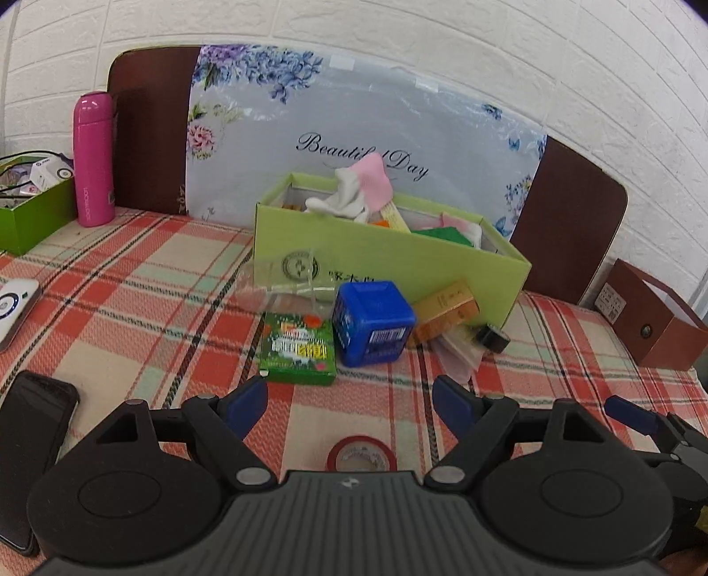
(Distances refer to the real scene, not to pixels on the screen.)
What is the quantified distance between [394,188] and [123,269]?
351mm

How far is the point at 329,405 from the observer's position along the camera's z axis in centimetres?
24.7

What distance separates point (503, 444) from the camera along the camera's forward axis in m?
0.076

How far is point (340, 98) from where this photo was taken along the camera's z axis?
0.349 m

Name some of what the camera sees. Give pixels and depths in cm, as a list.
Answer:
- blue cube (374, 321): 25.4 cm
- green box (390, 262): 30.3 cm
- desk (133, 284): 29.2 cm
- green packet (299, 350): 26.0 cm

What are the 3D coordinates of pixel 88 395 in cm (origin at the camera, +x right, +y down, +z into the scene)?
(-20.1, 7.4, 18.6)

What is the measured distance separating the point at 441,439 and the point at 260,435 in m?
0.141

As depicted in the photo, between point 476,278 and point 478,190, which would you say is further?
point 478,190

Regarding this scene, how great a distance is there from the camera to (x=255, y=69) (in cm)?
32.4

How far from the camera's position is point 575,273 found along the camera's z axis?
0.477m

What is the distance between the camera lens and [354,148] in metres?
0.388

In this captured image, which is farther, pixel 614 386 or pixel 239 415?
pixel 614 386

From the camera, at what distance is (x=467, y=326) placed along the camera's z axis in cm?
33.3

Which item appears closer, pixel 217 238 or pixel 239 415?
pixel 239 415

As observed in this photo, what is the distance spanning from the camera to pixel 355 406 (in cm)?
25.2

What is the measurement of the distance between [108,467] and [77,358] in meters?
0.235

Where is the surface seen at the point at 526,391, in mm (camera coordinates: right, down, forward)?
(190, 98, 306)

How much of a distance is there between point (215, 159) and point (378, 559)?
459 millimetres
